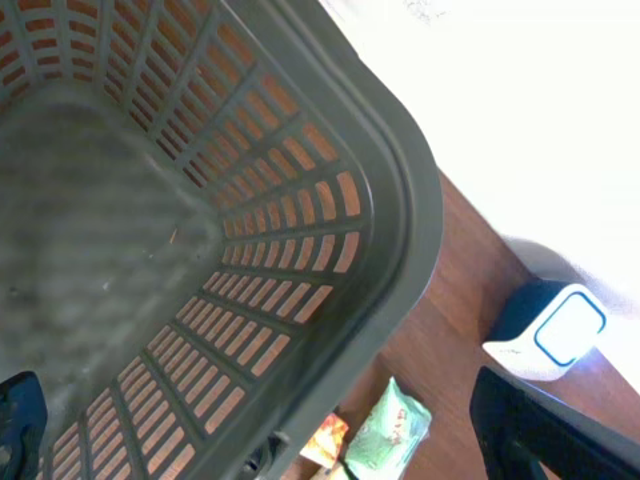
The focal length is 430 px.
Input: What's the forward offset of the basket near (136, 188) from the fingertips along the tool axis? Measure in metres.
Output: 0.326 metres
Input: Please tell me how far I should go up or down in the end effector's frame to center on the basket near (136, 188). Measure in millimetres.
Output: 66 millimetres down
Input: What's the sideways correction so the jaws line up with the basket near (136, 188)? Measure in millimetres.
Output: 121 millimetres left
